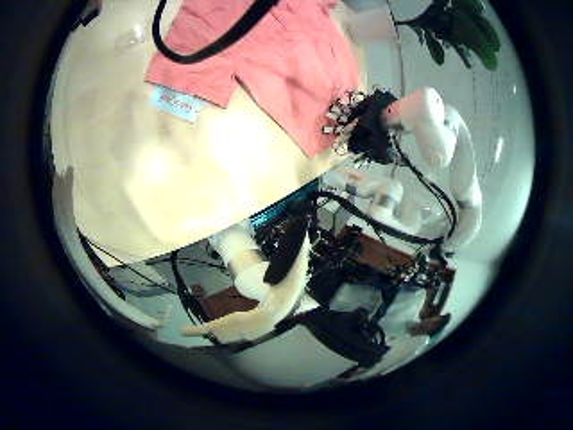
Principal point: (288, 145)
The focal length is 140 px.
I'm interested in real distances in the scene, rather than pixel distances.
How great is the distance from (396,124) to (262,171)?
0.315 metres

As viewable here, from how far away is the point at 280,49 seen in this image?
0.271 metres

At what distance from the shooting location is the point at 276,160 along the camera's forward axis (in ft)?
1.132

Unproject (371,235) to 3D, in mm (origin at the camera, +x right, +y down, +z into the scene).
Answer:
(1003, 1094, 1273)

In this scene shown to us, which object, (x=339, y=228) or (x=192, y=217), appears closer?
(x=192, y=217)

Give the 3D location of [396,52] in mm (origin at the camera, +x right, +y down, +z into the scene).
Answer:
(847, -724, 731)

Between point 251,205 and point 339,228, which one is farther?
point 339,228

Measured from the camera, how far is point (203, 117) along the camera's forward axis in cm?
21.6

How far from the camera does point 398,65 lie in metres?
0.764

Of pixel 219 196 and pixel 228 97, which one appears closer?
pixel 228 97

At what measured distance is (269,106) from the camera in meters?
0.292

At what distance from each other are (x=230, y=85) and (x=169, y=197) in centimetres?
24.3

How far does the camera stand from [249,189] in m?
0.308

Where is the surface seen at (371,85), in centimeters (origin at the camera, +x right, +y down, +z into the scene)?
(70.8, -51.3, 98.4)

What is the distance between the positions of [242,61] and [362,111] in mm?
328

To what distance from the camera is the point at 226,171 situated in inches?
10.40

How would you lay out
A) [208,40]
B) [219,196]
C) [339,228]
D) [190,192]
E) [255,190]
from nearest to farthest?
[208,40]
[190,192]
[219,196]
[255,190]
[339,228]

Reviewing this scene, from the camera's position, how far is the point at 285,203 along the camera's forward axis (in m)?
0.465

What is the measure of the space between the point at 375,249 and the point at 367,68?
202.6 centimetres

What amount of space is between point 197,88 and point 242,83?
0.295 feet

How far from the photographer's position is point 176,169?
19.7 centimetres

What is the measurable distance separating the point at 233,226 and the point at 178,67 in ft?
1.192

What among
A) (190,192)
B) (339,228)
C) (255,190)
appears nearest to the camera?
(190,192)
